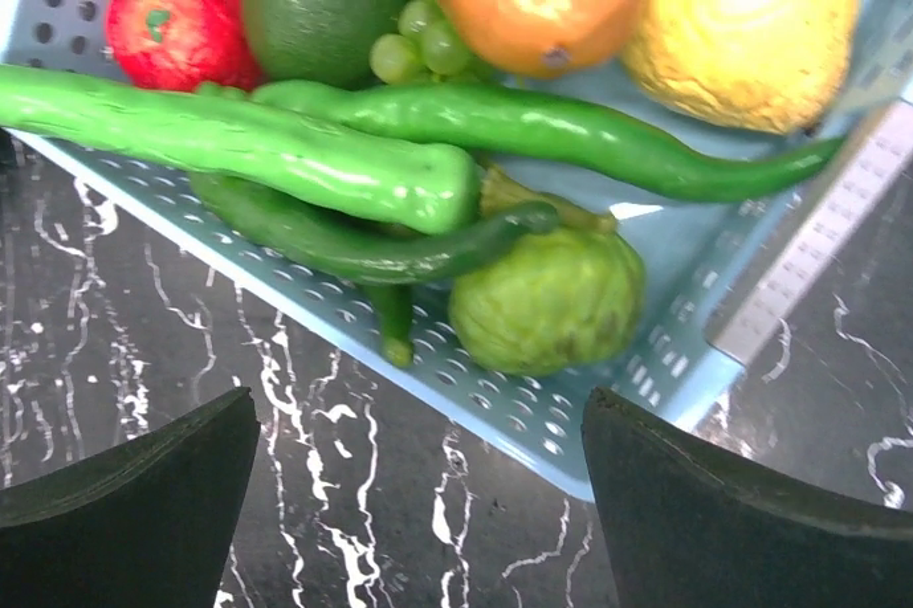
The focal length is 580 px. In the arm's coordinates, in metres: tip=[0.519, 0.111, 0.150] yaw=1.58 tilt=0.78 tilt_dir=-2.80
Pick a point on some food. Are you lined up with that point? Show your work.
Food: pixel (260, 139)
Where the gripper would land if lowered vertically: (470, 351)
Gap right in the picture ≈ -0.066 m
Gap up in the picture ≈ 0.074 m
Picture right, in the arm's axes = (cos(yaw), sin(yaw)) = (cos(1.58), sin(1.58)) = (-0.009, 1.000)
Picture up, in the arm's axes = (-sin(yaw), cos(yaw)) = (-1.000, -0.009)
Move = gap right × picture right + gap up × picture up = -0.066 × (-0.009, 1.000) + 0.074 × (-1.000, -0.009) = (-0.073, -0.067) m
Target = tip + move = (0.519, 0.111) + (-0.073, -0.067) = (0.446, 0.044) m
Length of the move = √((-0.073)² + (-0.067)²) = 0.099 m
Lined up (within 0.02 m)? 0.099 ≥ 0.02, so no
